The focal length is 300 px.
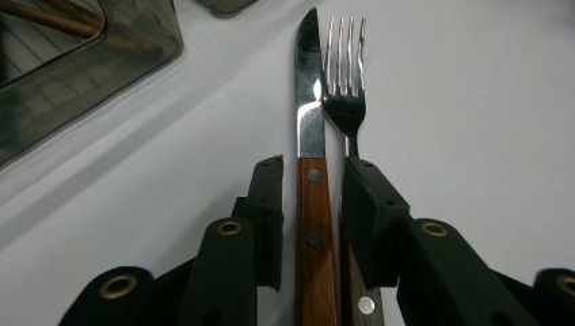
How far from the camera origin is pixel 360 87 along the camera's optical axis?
0.163 metres

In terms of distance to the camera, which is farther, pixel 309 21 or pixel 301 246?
pixel 309 21

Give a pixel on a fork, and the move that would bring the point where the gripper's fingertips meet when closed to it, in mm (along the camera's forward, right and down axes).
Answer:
[346,102], offset (43, 22, -40)

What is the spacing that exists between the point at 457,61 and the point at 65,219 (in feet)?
0.733

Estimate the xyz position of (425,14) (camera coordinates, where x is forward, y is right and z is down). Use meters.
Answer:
(0.200, 0.094, -0.102)

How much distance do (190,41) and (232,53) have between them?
2.6 centimetres

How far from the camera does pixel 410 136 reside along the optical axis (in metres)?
0.153

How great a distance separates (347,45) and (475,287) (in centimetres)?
15.8

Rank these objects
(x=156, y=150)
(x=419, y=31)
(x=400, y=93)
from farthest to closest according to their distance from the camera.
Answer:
(x=419, y=31) > (x=400, y=93) > (x=156, y=150)

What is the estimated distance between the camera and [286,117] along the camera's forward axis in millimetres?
151

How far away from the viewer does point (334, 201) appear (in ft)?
0.397

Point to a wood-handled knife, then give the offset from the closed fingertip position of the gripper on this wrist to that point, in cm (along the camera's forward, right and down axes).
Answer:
(313,204), offset (-0.3, 0.0, 0.8)

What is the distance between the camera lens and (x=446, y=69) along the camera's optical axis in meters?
0.178

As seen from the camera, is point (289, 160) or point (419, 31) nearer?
point (289, 160)

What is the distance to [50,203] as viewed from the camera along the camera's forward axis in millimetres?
121

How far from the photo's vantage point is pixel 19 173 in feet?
0.410

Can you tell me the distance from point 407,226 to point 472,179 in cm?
9.8

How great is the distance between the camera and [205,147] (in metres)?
0.139

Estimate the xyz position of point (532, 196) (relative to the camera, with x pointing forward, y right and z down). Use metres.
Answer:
(0.144, 0.121, 0.016)
